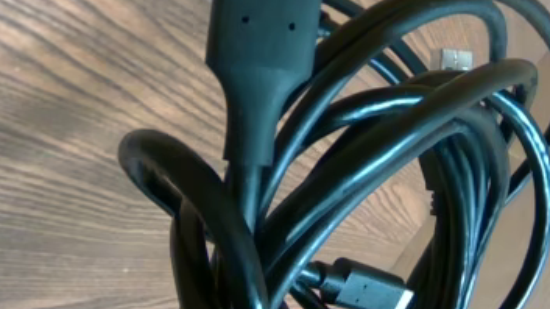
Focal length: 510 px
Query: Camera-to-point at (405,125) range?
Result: Roughly 95 mm from the viewpoint.
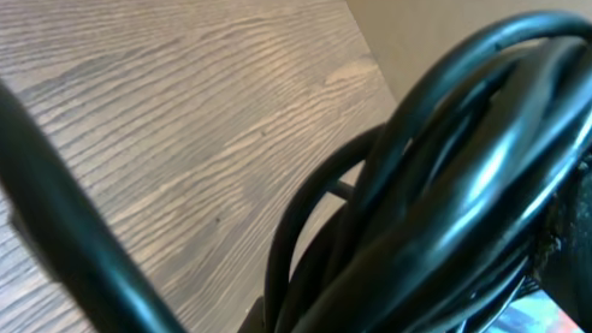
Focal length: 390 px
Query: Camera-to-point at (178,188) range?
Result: Roughly 357 mm from the viewpoint.
